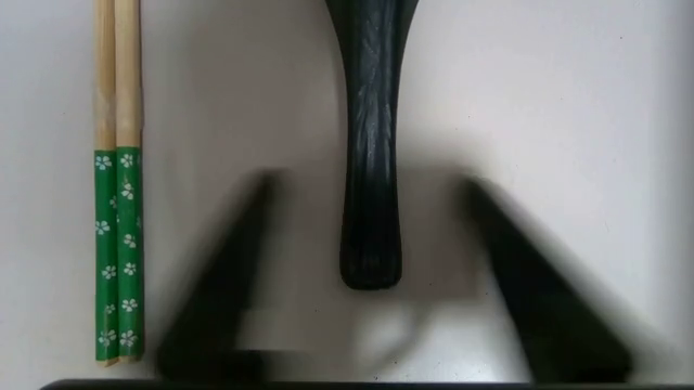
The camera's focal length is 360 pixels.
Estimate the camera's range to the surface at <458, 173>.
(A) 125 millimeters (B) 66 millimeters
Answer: (A)
